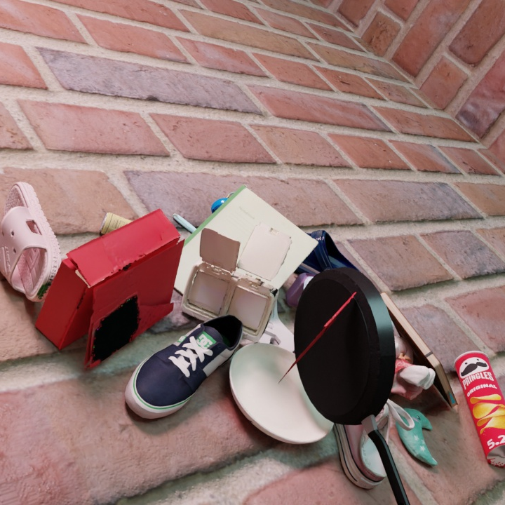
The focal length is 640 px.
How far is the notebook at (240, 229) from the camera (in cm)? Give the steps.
Opposite edges: (260, 197), (179, 292)
Physical size: about 21.9 cm
Size in the image = sqrt((260 - 179)^2 + (292 - 197)^2) = 125 px
Depth = focal length * physical size / size in the image = 640 * 21.9 / 125 = 112.1 cm
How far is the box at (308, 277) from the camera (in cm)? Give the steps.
Opposite edges: (285, 302), (370, 280)
Physical size: about 16.6 cm
Size in the image = sqrt((370 - 285)^2 + (302 - 280)^2) = 88 px
Depth = focal length * physical size / size in the image = 640 * 16.6 / 88 = 120.7 cm
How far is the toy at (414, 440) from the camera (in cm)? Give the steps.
Opposite edges: (415, 408), (423, 463)
Physical size: about 9.2 cm
Size in the image = sqrt((423 - 415)^2 + (463 - 408)^2) = 56 px
Depth = focal length * physical size / size in the image = 640 * 9.2 / 56 = 105.1 cm
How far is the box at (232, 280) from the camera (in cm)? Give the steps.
Opposite edges: (275, 229), (244, 336)
Physical size: about 17.0 cm
Size in the image = sqrt((275 - 244)^2 + (336 - 229)^2) = 111 px
Depth = focal length * physical size / size in the image = 640 * 17.0 / 111 = 98.0 cm
